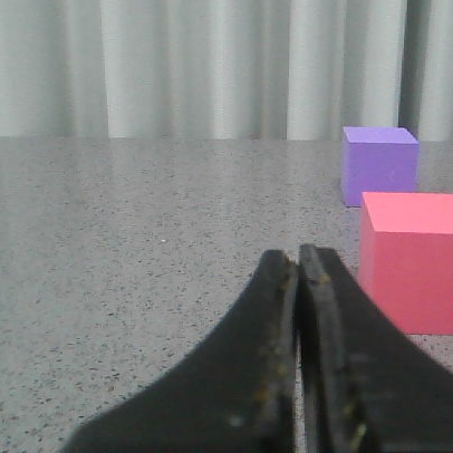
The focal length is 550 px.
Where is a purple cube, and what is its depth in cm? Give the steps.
Location: (379, 164)
Endpoints: (343, 167), (417, 167)
Size in pixels = 417 − 343 = 74 px
Physical size ≈ 6.4 cm
Distance from the camera = focal length × physical size ÷ size in pixels = 550 × 6.4 ÷ 74 = 47.6 cm
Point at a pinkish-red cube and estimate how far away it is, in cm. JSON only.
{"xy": [423, 261], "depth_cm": 29.4}
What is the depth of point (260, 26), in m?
0.69
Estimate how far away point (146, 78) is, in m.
0.70
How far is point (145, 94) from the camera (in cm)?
70.3
